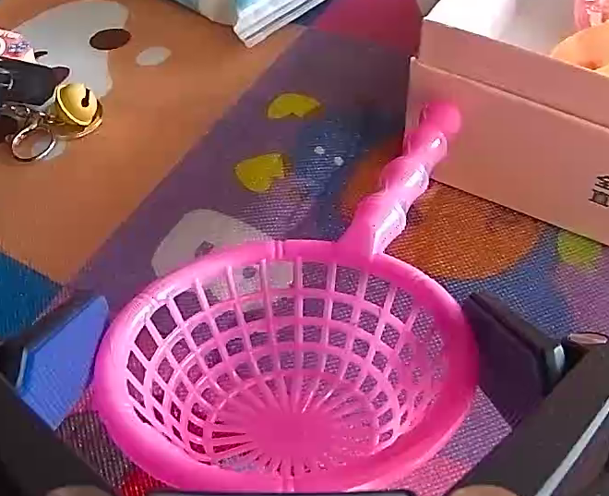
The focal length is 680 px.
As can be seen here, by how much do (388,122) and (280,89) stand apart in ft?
0.177

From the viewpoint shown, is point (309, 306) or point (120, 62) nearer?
point (309, 306)

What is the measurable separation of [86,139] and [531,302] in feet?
0.651

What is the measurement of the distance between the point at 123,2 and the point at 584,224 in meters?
0.285

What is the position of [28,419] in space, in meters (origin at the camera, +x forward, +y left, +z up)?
(0.073, 0.031, -0.021)

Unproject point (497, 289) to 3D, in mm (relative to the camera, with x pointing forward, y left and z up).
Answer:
(238, -68, -16)

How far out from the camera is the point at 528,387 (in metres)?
0.105

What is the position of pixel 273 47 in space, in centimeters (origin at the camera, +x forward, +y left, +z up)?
(34.2, 1.6, 10.2)

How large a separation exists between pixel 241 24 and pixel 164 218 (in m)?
0.118

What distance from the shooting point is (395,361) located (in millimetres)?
140

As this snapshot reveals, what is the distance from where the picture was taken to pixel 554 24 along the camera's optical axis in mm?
354

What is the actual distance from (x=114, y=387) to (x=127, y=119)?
0.678 ft

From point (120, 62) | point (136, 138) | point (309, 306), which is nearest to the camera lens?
point (309, 306)

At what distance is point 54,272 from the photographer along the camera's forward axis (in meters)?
0.242

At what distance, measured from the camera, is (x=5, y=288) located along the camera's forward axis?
23.7 cm

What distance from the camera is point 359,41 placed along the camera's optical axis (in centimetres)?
34.5

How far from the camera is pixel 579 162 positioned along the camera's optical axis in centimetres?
22.8

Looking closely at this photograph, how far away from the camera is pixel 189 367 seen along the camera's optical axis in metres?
0.139

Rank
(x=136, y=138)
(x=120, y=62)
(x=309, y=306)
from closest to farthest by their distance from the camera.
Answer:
(x=309, y=306) → (x=136, y=138) → (x=120, y=62)

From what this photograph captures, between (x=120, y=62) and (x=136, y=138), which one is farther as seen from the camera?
(x=120, y=62)

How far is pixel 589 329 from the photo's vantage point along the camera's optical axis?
0.737 ft

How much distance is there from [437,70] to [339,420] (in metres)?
0.141
